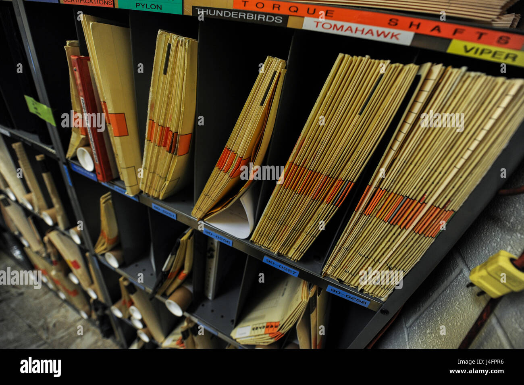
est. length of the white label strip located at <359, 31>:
13.2 centimeters.
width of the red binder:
4.0 centimeters.
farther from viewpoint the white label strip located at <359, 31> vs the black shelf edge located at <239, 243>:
The black shelf edge.
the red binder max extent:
26.9 centimeters.
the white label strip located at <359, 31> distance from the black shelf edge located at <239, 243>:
39.2 centimeters.
